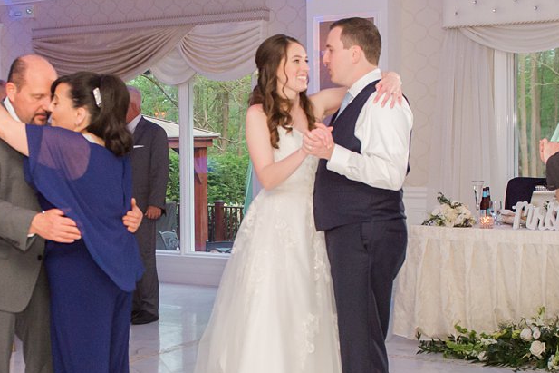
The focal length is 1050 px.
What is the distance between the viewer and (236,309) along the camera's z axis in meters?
4.19

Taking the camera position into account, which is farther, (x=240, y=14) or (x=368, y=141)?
(x=240, y=14)

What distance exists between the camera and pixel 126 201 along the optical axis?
3933 mm

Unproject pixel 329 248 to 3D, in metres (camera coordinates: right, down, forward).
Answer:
(0.20, 0.24, 4.17)

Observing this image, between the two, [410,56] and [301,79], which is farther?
[410,56]

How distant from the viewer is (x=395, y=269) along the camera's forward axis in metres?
4.18

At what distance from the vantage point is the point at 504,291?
6.72 meters

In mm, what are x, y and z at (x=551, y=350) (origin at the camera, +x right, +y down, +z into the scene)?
(1625, 986, 6386)

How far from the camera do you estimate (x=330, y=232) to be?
4.17 meters

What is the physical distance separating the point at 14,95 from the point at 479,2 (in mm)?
5583

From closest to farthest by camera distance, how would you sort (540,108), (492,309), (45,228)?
1. (45,228)
2. (492,309)
3. (540,108)

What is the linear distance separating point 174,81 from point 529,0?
366 cm

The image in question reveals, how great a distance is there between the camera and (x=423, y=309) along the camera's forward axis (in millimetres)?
7003

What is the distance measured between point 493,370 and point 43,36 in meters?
6.61

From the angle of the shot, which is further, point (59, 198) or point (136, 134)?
point (136, 134)

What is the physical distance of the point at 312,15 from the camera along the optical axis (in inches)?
365

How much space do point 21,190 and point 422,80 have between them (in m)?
5.71

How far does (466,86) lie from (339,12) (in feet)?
4.16

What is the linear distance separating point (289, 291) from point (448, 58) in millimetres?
5277

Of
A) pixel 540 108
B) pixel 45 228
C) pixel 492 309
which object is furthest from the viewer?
pixel 540 108

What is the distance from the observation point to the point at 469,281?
681 centimetres

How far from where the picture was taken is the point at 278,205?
423cm

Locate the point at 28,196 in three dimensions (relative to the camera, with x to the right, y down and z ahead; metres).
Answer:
(-0.97, 0.04, 4.03)
